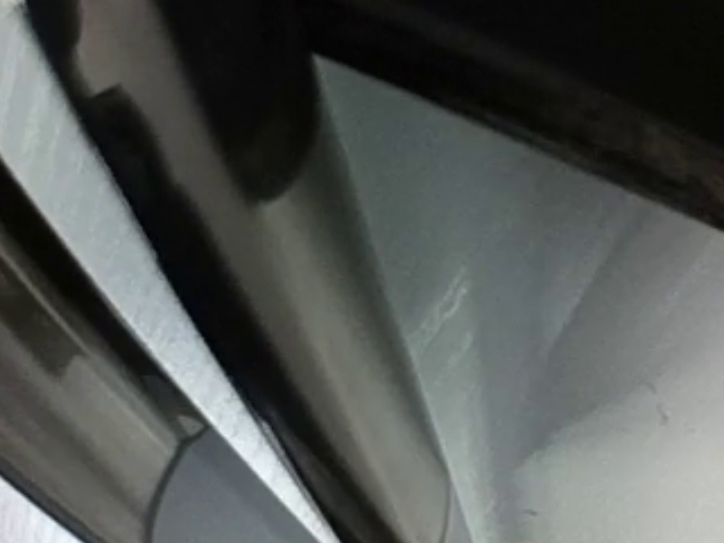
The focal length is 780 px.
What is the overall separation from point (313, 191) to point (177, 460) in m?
0.030

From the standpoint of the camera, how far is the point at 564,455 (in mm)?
112

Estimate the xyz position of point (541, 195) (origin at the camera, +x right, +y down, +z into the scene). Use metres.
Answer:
(0.020, -0.008, 0.083)

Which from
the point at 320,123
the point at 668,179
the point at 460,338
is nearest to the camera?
the point at 668,179

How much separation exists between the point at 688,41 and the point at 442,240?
0.123 feet

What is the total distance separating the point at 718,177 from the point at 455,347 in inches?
1.96

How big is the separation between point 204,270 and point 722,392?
74 mm

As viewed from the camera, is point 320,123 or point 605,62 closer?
point 605,62

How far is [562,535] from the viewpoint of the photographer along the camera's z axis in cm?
12.7

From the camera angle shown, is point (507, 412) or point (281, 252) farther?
point (507, 412)

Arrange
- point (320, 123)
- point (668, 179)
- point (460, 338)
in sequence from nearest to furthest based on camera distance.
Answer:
1. point (668, 179)
2. point (320, 123)
3. point (460, 338)

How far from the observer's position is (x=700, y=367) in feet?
0.325

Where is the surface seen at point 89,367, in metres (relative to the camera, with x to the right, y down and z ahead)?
(-0.022, 0.008, 0.061)

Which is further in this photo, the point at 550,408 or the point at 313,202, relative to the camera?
the point at 550,408

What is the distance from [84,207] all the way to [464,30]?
5.4 cm

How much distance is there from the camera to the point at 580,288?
91 millimetres

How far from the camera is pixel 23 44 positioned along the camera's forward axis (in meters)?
0.075

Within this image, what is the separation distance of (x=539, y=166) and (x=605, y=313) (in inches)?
0.93

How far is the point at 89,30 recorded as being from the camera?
6.1cm

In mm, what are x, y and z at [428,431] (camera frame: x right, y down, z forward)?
(9, 22, 104)

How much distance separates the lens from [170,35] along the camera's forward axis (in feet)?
0.201

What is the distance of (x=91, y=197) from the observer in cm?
8.6

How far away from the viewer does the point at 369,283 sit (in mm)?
89
